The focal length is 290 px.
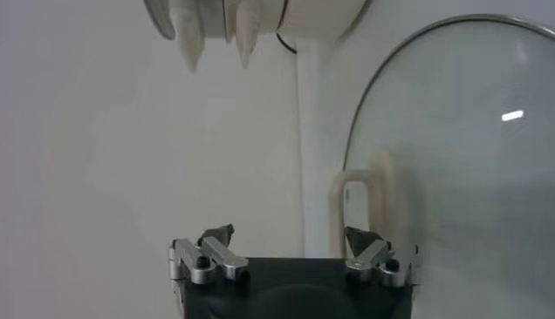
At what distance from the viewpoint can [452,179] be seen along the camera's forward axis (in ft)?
0.619

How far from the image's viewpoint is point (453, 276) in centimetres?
18.9

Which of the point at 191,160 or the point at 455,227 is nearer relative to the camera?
the point at 455,227

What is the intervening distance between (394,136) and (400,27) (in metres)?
0.092

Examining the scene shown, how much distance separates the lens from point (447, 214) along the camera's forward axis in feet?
0.635

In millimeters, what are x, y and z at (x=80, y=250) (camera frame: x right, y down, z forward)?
(-374, 173, 541)

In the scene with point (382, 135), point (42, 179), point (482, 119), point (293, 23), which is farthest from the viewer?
point (42, 179)

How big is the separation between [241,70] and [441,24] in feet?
1.542

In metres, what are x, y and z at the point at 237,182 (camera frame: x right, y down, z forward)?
(-0.081, 0.047, 0.583)

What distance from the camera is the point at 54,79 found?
0.574 metres

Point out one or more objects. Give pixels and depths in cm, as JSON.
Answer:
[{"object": "cover", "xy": [461, 174], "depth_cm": 18.1}]

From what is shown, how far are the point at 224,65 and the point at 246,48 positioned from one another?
13.02 inches

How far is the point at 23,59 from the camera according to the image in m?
0.574

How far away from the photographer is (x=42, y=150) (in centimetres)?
55.6

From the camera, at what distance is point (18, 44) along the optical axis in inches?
22.69

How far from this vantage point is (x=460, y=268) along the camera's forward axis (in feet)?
0.602

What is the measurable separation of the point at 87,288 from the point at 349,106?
57.0 cm

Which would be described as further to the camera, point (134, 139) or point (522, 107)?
point (134, 139)
